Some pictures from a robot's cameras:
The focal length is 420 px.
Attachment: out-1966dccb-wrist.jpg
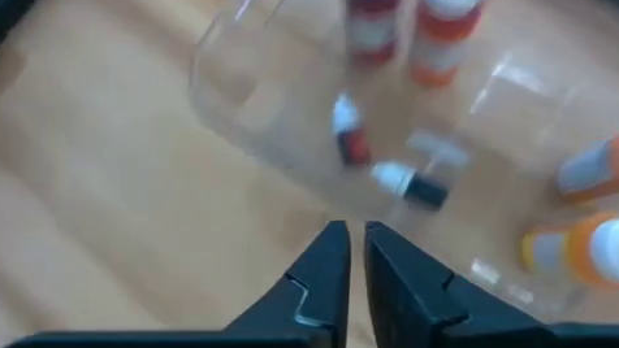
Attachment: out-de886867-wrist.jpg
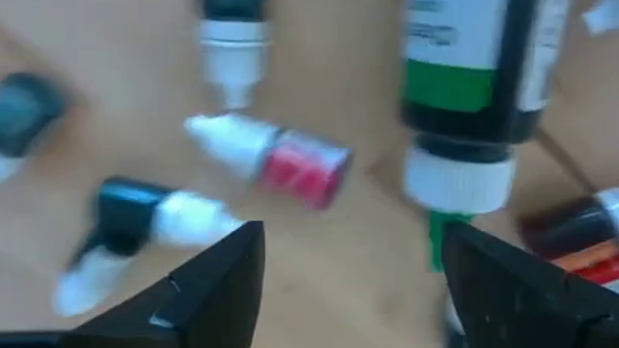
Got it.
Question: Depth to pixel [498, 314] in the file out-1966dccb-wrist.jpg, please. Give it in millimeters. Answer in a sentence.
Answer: Pixel [498, 314] in the file out-1966dccb-wrist.jpg sits 60 millimetres from the camera.

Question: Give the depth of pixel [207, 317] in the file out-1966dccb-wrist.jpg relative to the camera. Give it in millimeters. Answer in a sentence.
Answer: The estimated depth of pixel [207, 317] in the file out-1966dccb-wrist.jpg from the camera is 283 millimetres.

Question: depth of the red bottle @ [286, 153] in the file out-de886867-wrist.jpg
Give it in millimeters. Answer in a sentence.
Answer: The range from the camera to the red bottle @ [286, 153] in the file out-de886867-wrist.jpg is 121 millimetres.

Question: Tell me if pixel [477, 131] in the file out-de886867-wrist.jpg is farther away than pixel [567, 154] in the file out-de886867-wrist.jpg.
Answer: No.

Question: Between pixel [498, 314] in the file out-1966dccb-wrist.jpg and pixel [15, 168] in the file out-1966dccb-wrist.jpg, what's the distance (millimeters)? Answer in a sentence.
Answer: The real-world distance between pixel [498, 314] in the file out-1966dccb-wrist.jpg and pixel [15, 168] in the file out-1966dccb-wrist.jpg is approximately 369 millimetres.

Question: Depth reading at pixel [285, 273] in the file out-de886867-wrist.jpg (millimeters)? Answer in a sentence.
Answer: Pixel [285, 273] in the file out-de886867-wrist.jpg sits 160 millimetres from the camera.

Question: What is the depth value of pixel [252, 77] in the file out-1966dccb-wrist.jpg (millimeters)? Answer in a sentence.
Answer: Pixel [252, 77] in the file out-1966dccb-wrist.jpg appears at a camera distance of 312 millimetres.

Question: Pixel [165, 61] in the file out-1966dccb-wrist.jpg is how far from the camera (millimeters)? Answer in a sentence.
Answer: The range from the camera to pixel [165, 61] in the file out-1966dccb-wrist.jpg is 326 millimetres.

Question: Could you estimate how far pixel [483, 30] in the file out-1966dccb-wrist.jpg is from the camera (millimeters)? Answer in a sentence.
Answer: From where the picture was taken, pixel [483, 30] in the file out-1966dccb-wrist.jpg is about 291 millimetres away.

